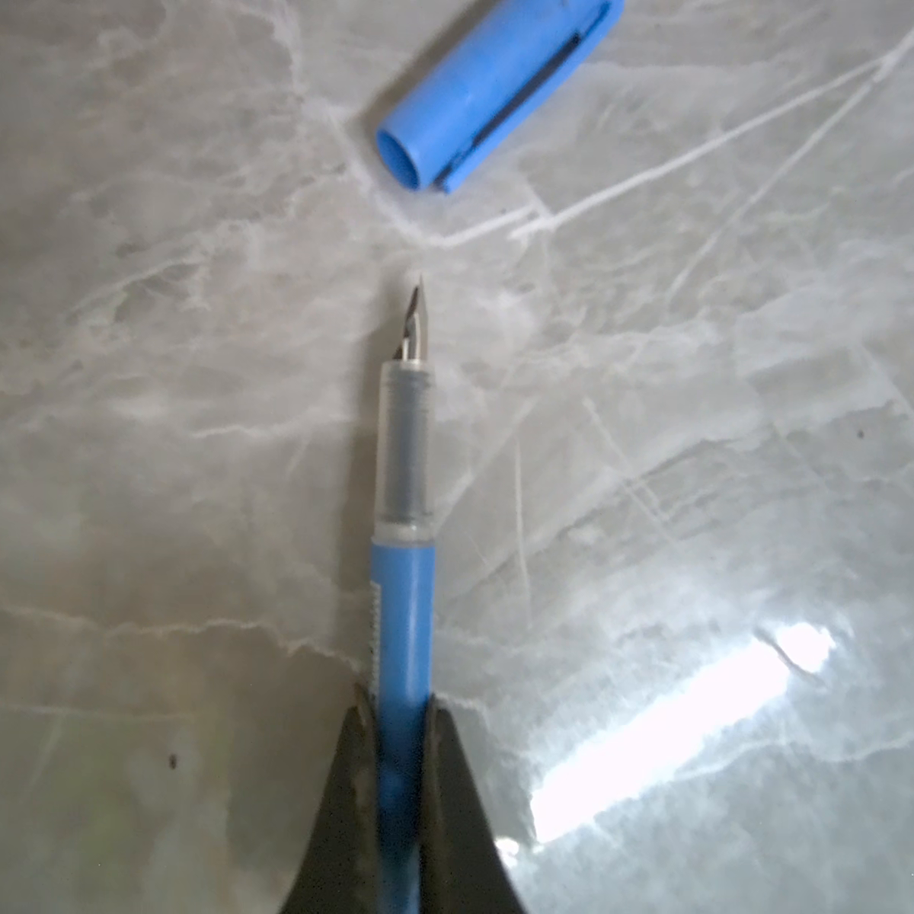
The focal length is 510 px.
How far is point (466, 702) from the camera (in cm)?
10.0
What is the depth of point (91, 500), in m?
0.098
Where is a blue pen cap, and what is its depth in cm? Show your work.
Position in the image: (494, 88)
Opposite edges: (461, 41), (531, 112)
Span in pixels = √((531 − 461)² + (112 − 41)²) = 100 px
Real span ≈ 1.7 cm
Distance = focal length × real span ÷ span in pixels = 510 × 1.7 ÷ 100 = 8.7 cm
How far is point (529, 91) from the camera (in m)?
0.099
